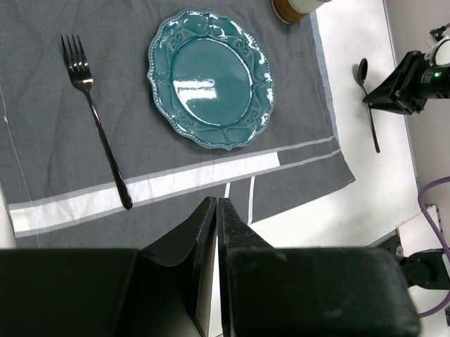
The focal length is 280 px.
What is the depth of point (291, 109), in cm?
48.5
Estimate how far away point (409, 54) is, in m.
0.52
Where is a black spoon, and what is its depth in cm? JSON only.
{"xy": [361, 75], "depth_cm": 59.7}
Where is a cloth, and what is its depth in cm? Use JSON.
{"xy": [58, 186], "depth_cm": 30.5}
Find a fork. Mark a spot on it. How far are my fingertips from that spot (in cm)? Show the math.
Where the fingertips would meet: pixel (216, 202), depth ≈ 14.9 cm
Fork: pixel (77, 64), depth ≈ 31.8 cm
Ahead = object depth − fingertip depth = 31.8 − 14.9 = 16.9 cm
Right of the fingertips ≈ -16.9 cm
Down from the fingertips ≈ -14.2 cm
Total distance = √(ahead² + right² + down²) = √(16.9² + (-16.9)² + (-14.2)²) = 27.8 cm
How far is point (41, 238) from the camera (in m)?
0.29
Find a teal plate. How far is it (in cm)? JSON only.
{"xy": [209, 76], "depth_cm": 40.7}
